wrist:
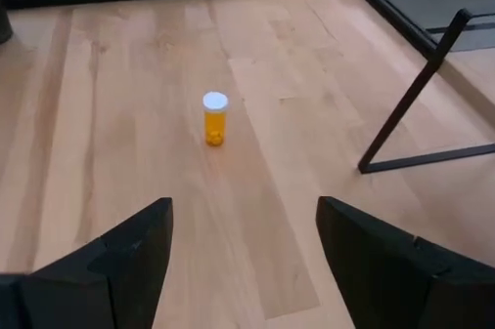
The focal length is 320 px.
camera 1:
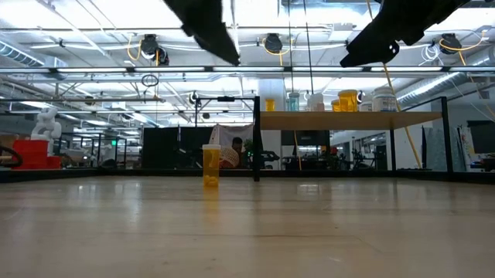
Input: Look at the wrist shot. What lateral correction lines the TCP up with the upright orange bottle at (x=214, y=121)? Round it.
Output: I'd say 1 centimeter to the left.
